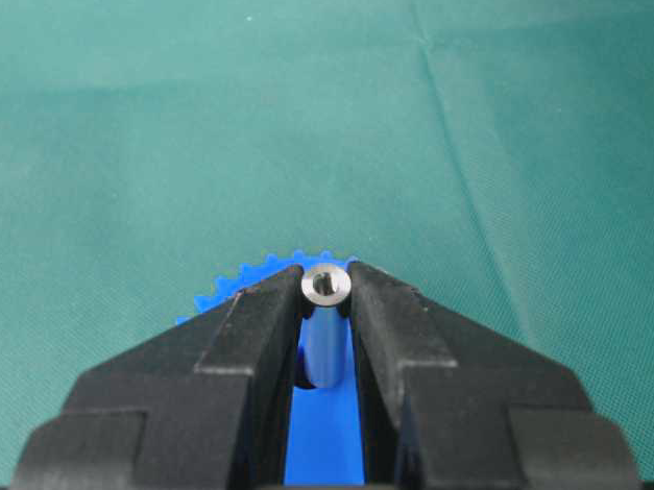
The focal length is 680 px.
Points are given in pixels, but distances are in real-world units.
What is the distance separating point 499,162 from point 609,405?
0.104 meters

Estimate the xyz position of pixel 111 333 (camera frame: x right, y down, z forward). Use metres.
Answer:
(-0.074, 0.030, 0.232)

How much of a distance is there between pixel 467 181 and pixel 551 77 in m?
0.076

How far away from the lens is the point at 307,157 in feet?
0.906

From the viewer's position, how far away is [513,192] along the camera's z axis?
26.7cm

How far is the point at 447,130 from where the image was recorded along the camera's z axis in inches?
11.22

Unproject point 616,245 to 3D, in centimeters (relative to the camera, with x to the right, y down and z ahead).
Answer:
(10.9, 0.0, 25.6)

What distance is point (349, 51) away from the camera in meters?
0.314

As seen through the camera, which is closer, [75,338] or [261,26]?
[75,338]

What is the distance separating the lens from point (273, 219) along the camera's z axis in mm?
258

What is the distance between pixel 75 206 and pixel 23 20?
0.407ft

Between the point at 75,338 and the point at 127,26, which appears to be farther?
the point at 127,26

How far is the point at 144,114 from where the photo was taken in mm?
291

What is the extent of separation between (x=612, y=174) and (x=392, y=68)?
105mm

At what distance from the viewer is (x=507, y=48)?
31.6 centimetres

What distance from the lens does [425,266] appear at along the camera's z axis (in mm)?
249

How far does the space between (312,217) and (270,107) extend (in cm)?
6.2

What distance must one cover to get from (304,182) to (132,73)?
102mm

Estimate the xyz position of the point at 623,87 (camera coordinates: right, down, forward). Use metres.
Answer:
(0.132, -0.070, 0.303)

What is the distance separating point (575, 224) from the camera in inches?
10.25
